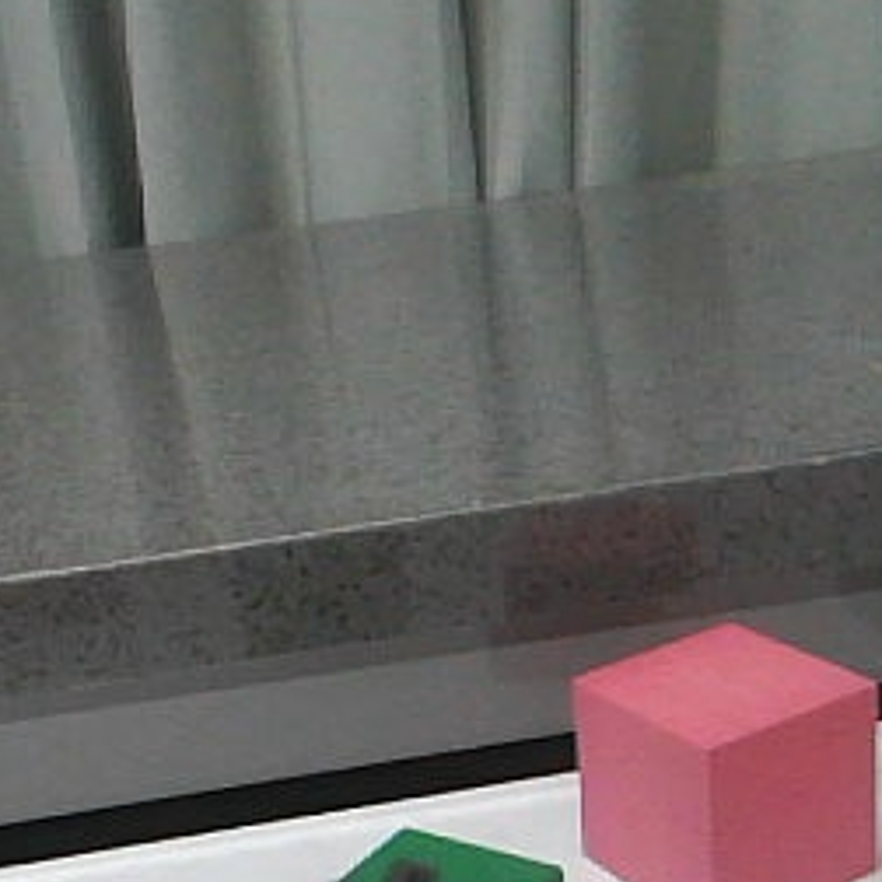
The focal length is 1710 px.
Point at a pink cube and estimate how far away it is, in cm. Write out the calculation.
Position in the image: (726, 743)
Edges: (582, 780), (873, 780)
Size in the image = 873 - 582 = 291 px
Actual size ≈ 8.1 cm
Depth = focal length × actual size / size in the image = 1710 × 8.1 / 291 = 47.6 cm
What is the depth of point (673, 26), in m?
1.132
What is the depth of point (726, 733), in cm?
45.3
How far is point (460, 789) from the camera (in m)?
0.576
